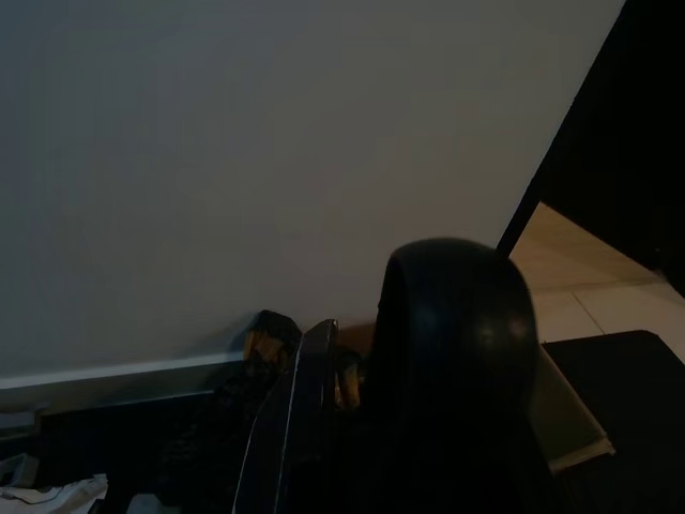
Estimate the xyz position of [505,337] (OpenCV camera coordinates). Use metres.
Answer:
(0.027, 0.014, 0.067)

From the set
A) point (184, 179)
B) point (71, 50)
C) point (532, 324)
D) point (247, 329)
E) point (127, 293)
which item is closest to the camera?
point (532, 324)

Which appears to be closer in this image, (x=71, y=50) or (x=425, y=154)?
(x=71, y=50)

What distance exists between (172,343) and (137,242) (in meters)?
0.187

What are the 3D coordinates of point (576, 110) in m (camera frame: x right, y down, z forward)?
(0.277, -0.160, 0.488)

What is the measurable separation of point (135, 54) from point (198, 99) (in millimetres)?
58

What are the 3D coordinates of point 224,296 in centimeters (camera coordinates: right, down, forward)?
(-14.2, 5.8, 55.3)

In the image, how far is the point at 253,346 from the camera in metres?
0.532

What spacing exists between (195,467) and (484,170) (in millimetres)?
495

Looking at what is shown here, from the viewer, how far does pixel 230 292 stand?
0.553 metres

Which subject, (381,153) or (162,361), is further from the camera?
(162,361)

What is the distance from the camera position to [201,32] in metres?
0.343

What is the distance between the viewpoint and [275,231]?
0.500 metres

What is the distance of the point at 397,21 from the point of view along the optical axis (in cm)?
37.1

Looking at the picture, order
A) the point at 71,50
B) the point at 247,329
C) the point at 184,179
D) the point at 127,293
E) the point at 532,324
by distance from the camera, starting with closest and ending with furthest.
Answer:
the point at 532,324, the point at 71,50, the point at 184,179, the point at 127,293, the point at 247,329

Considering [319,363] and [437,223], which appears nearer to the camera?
[319,363]

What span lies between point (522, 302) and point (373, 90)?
374 mm

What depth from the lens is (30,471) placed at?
55.7 centimetres

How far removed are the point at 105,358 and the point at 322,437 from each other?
61.1 centimetres

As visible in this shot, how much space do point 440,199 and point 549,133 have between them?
0.146 m

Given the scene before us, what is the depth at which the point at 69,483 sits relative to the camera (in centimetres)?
56.0

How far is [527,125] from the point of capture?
0.483 meters

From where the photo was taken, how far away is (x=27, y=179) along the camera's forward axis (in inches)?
15.45
